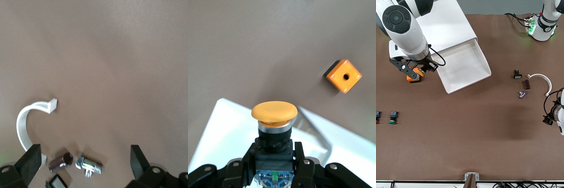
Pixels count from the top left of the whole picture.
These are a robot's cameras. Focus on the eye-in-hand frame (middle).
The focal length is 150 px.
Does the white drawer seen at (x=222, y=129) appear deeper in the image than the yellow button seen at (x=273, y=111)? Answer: Yep.
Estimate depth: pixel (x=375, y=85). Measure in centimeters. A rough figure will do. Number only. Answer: 56
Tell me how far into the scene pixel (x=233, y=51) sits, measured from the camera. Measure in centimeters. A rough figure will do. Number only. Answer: 47
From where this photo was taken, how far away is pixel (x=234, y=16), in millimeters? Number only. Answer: 450
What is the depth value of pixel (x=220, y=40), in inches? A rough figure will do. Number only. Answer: 18
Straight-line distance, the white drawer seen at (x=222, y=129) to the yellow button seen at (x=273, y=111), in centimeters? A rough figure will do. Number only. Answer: 18
